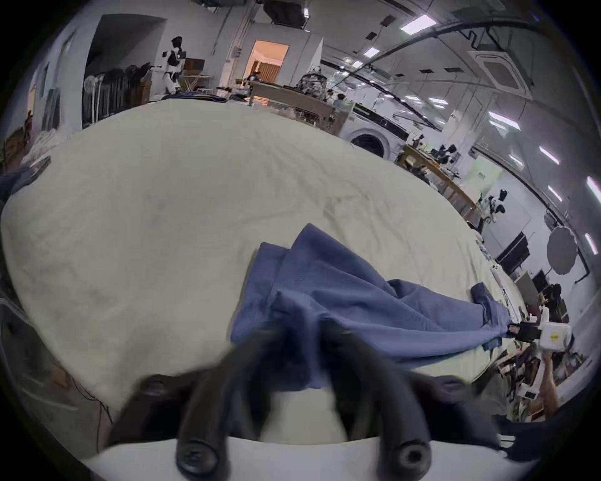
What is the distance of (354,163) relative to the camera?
0.574 meters

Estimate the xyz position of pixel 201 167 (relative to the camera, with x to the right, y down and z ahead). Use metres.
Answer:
(-0.161, -0.119, 0.244)

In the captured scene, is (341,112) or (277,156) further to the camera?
(341,112)

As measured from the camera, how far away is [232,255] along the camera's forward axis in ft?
0.554

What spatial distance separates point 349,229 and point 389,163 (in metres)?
0.985

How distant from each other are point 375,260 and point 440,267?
0.222 m

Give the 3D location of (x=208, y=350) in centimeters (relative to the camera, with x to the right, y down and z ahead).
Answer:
(-6.8, 8.1, 10.5)

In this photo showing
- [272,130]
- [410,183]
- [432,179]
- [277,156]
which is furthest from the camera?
[432,179]

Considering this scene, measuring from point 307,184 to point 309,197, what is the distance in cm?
4.2

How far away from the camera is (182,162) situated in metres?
0.236

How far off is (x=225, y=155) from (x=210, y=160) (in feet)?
0.120

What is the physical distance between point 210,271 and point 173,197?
12.0cm

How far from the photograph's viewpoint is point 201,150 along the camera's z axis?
27.8 centimetres

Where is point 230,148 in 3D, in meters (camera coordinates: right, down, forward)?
(-0.145, -0.191, 0.318)

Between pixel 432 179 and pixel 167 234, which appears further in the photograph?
pixel 432 179

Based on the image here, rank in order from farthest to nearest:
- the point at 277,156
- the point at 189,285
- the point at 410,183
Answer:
the point at 410,183 > the point at 277,156 > the point at 189,285

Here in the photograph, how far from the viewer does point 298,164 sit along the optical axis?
371 mm

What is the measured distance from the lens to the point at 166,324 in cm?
10.3

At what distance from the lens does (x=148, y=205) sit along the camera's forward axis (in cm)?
16.1

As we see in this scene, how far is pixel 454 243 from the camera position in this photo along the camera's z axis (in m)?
0.469

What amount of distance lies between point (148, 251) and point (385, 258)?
12.18 inches

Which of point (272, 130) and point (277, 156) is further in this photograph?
point (272, 130)

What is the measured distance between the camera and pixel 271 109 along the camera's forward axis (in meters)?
1.576
